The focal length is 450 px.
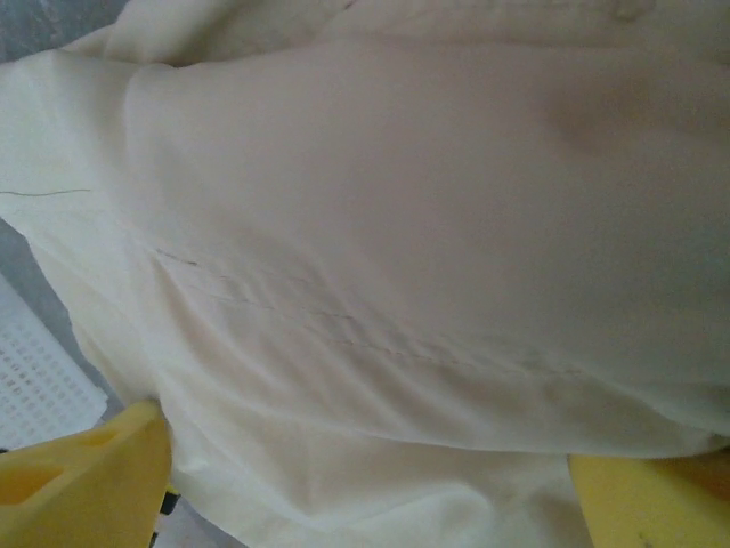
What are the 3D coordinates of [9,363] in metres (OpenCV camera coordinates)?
(-0.366, 0.095, 0.449)

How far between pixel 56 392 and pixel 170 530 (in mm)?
370

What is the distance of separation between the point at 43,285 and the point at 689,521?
19.23 inches

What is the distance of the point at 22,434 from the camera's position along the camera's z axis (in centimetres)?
44.1

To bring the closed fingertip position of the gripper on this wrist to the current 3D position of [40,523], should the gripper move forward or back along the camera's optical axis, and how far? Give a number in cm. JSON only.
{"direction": "back", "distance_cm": 3.5}

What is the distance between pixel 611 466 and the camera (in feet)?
0.26

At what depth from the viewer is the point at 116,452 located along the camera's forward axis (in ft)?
0.25

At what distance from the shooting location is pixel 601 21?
0.248ft

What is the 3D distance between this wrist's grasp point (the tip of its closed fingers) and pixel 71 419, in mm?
526

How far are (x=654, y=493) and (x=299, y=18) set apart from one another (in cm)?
11.9

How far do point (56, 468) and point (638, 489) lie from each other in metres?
0.09

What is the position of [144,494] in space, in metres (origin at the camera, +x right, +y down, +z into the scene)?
(-0.043, 0.043, 0.084)

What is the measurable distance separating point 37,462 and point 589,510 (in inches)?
3.92

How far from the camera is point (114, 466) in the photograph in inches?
2.92

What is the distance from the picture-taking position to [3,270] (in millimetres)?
465

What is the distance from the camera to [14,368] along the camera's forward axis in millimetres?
451

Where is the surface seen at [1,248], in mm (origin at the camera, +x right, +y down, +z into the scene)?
(-352, -21, 423)

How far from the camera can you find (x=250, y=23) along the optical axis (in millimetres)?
113

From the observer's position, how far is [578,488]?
0.299 feet

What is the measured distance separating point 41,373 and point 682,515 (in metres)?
0.57

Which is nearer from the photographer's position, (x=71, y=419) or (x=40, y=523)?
(x=40, y=523)
